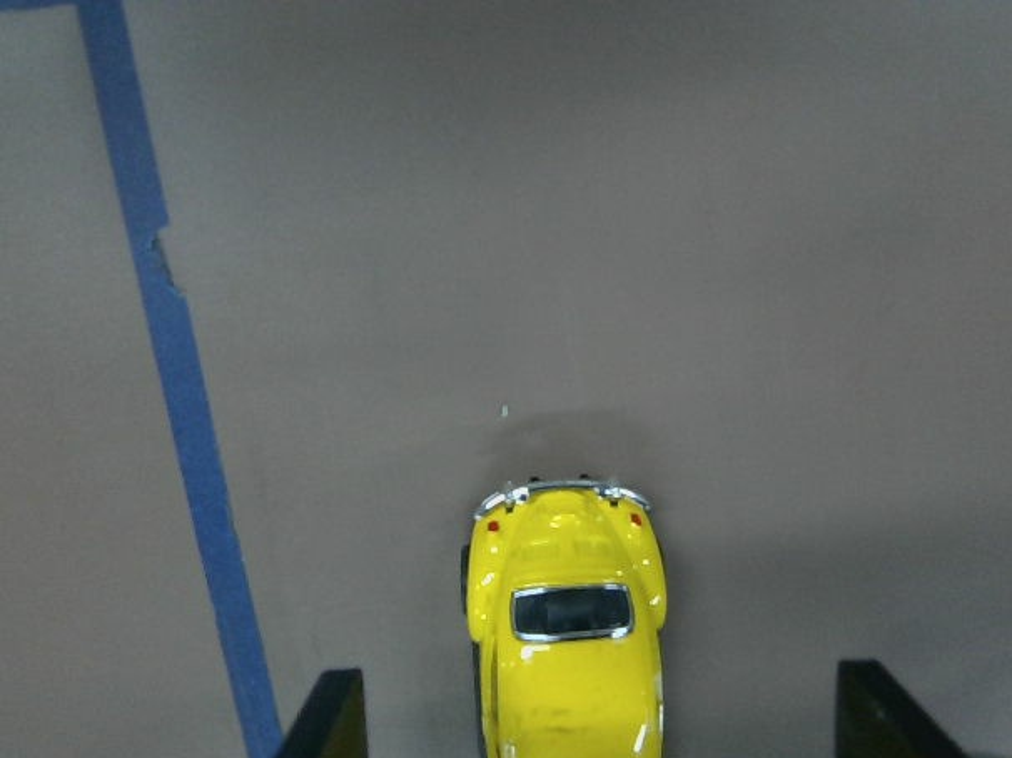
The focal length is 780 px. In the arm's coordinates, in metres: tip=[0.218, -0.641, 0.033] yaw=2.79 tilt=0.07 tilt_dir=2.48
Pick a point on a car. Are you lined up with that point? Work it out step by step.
Car: at (561, 566)
Where the gripper would land: (591, 666)
Gap right in the picture: about -0.005 m
Gap up in the picture: about 0.019 m
Picture right, in the arm's axes = (cos(yaw), sin(yaw)) = (cos(2.79), sin(2.79)) = (-0.939, 0.344)
Picture up, in the arm's axes = (-sin(yaw), cos(yaw)) = (-0.344, -0.939)
Move = gap right * picture right + gap up * picture up = -0.005 * (-0.939, 0.344) + 0.019 * (-0.344, -0.939) = (-0.002, -0.020) m
Target = tip + move = (0.218, -0.641) + (-0.002, -0.020) = (0.216, -0.661) m
Distance to move = sqrt((-0.002)^2 + (-0.020)^2) = 0.02010 m
Lined up (within 0.02 m)? 0.02010 >= 0.02, so no
